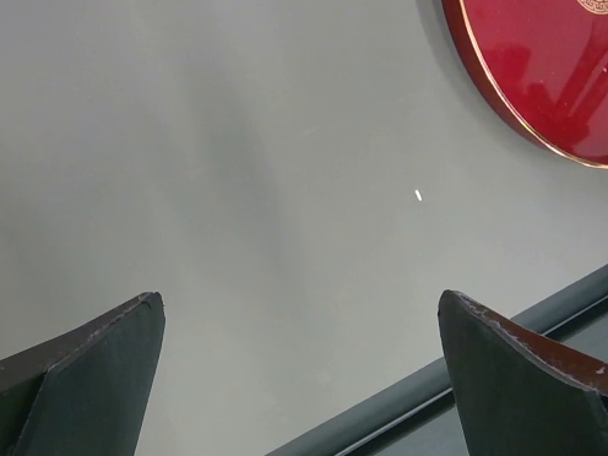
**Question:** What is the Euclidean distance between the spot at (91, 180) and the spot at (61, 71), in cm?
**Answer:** 5.8

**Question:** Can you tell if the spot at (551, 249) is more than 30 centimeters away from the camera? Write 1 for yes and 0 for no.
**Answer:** 1

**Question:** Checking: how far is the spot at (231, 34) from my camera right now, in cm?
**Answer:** 27.6

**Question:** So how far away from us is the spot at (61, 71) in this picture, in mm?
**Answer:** 248

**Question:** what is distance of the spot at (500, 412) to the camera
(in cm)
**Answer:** 10.3

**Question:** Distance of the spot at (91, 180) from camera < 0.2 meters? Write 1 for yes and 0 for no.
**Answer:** 0

